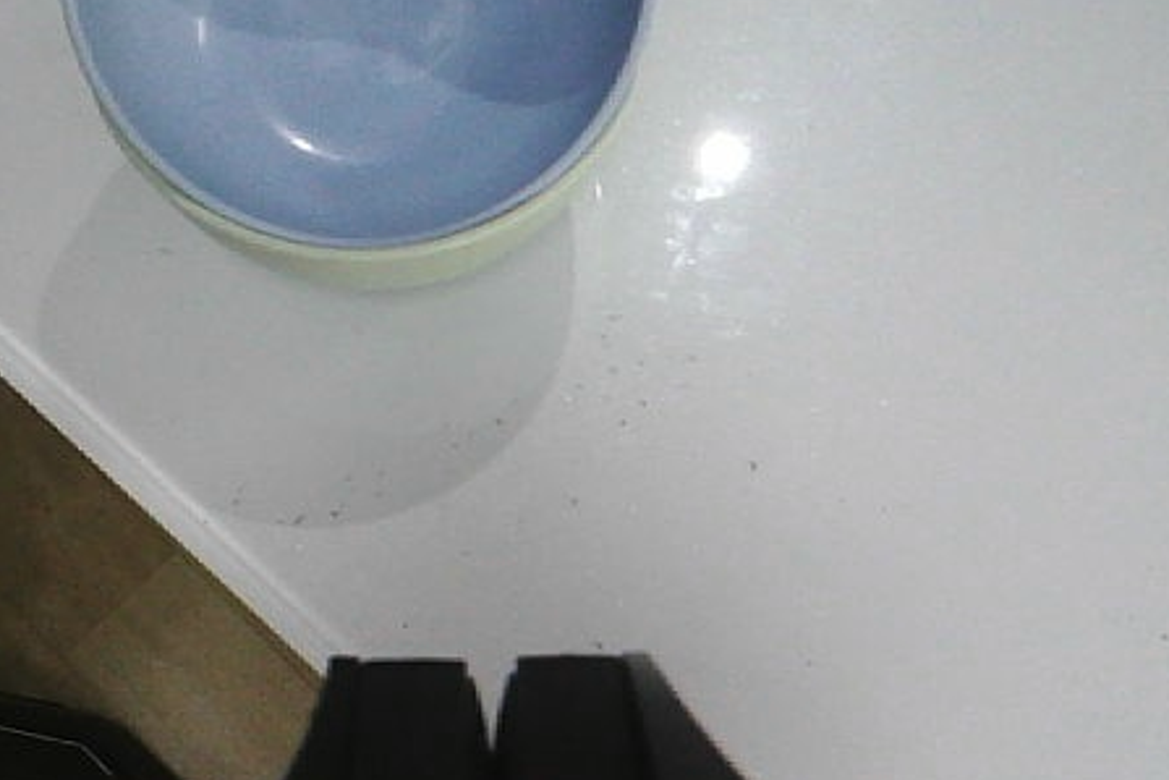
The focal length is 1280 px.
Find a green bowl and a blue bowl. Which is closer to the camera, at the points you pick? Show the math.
Green bowl: at (401, 257), depth ≈ 28.9 cm
Blue bowl: at (351, 9), depth ≈ 35.0 cm
Depths: 28.9 < 35.0
Closer to the camera: green bowl
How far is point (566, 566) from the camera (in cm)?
32.3
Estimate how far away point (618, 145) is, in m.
0.366
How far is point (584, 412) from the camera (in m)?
0.338
